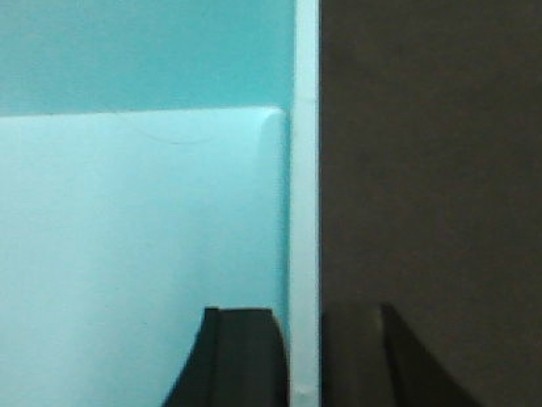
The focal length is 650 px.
Query: Of point (541, 7) and the blue bin seen at (72, 210), which is a longer way from the camera?
Result: Point (541, 7).
Query: How far from the camera would you say point (131, 327) is? [mm]
Result: Approximately 216 mm.
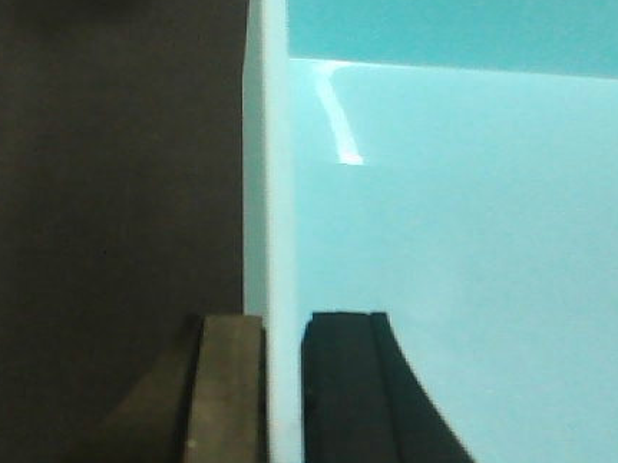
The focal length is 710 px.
Query: Of the blue bin seen at (519, 204) and point (144, 310), which is a longer way from the camera?
Result: Point (144, 310).
Query: How far from the camera would you say point (372, 20) is? [mm]
Result: Approximately 225 mm.
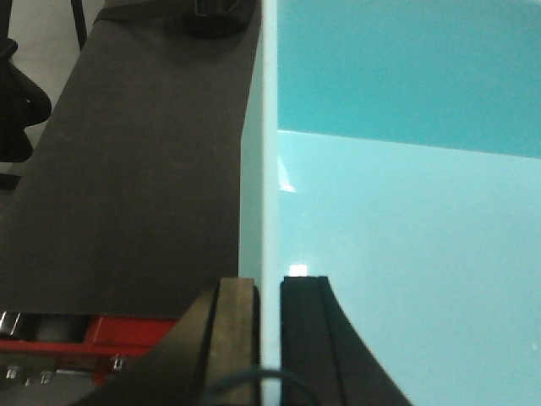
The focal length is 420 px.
Query: Of point (204, 163) and the blue bin seen at (407, 211), which is a longer way from the camera?
Result: Point (204, 163).
Query: How far from the camera would you say point (337, 45) is? [mm]
Result: Approximately 221 mm.
